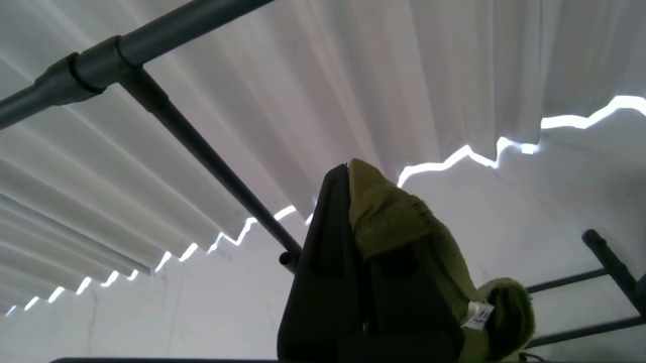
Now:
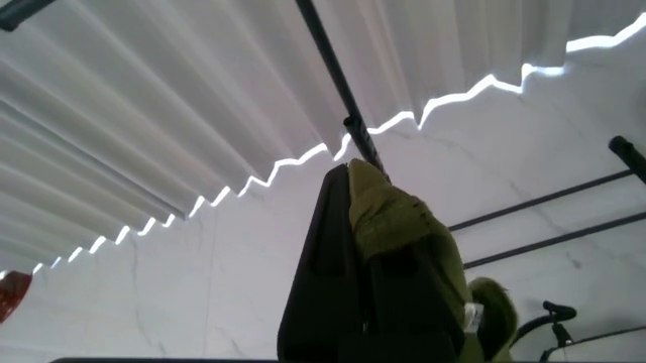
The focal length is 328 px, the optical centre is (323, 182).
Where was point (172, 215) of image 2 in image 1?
[136, 270]
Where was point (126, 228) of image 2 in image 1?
[88, 279]
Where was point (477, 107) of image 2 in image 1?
[453, 180]
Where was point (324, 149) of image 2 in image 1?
[294, 211]
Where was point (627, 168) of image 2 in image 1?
[601, 267]
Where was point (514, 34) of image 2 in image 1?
[488, 114]
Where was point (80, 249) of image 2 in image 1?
[37, 298]
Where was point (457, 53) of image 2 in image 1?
[432, 128]
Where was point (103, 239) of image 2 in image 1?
[62, 289]
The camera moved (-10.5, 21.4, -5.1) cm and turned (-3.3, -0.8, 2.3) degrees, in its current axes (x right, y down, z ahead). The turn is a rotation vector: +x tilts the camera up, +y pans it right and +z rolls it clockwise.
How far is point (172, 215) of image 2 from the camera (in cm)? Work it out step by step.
Match in image 1: (136, 270)
Lens distortion: small
With the camera's turn undone = (136, 270) rotated by (3.3, 0.8, -2.3) degrees = (148, 257)
Parallax in y = 257 - 215 = 42 px
Pixels from centre = 257 - 182 = 75 px
Depth = (focal length * move down - pixels from centre * move ahead) / parallax = (328 * 21.4 - 75 * (-5.1)) / 42 = (7019.2 - (-382.5)) / 42 = 7401.7 / 42 = 176.2 cm
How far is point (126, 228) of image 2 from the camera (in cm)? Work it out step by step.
Match in image 1: (88, 279)
Lens distortion: small
With the camera's turn undone = (88, 279) rotated by (3.3, 0.8, -2.3) degrees = (102, 267)
Parallax in y = 267 - 228 = 39 px
Pixels from centre = 267 - 182 = 85 px
Depth = (focal length * move down - pixels from centre * move ahead) / parallax = (328 * 21.4 - 85 * (-5.1)) / 39 = (7019.2 - (-433.5)) / 39 = 7452.7 / 39 = 191.1 cm
